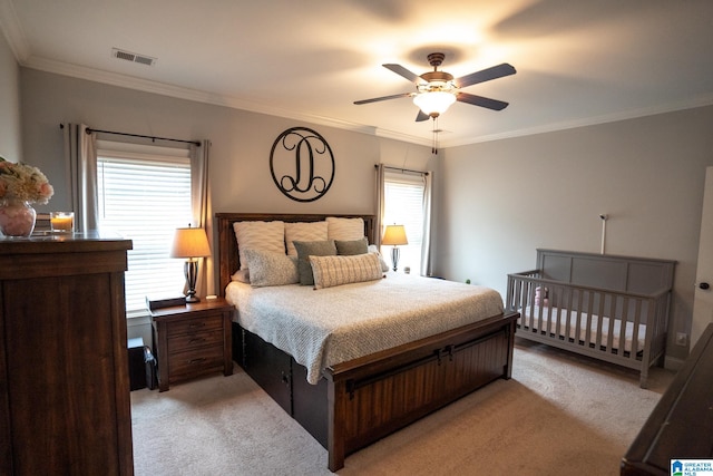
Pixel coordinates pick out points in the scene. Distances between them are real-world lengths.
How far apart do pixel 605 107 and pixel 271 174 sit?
3639 millimetres

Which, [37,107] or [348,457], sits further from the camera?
[37,107]

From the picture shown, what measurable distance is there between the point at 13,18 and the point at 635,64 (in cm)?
415

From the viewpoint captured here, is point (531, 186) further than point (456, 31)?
Yes

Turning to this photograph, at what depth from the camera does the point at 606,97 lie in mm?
3338

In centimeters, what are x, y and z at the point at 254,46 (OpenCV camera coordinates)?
(-71, -133, 243)

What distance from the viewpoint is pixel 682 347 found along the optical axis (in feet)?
11.5

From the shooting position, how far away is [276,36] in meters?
2.29

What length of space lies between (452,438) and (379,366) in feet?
2.51

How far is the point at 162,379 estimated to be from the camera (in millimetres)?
2928

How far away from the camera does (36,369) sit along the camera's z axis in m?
1.09

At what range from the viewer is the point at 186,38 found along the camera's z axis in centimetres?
234

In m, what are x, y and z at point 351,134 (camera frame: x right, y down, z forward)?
(-0.07, -1.37, 4.64)

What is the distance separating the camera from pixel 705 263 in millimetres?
3287

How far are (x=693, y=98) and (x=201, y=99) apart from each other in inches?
186

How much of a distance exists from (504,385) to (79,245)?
323cm

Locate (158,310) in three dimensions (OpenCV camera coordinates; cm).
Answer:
(-172, 63, 304)

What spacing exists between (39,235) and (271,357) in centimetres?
180

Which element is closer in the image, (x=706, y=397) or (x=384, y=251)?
(x=706, y=397)

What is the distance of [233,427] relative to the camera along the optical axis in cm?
247

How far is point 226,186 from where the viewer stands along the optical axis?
369 cm

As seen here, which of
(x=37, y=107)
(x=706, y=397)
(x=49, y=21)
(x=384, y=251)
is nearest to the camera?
(x=706, y=397)

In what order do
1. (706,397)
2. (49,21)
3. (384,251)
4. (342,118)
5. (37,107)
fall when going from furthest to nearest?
(384,251) > (342,118) > (37,107) > (49,21) > (706,397)
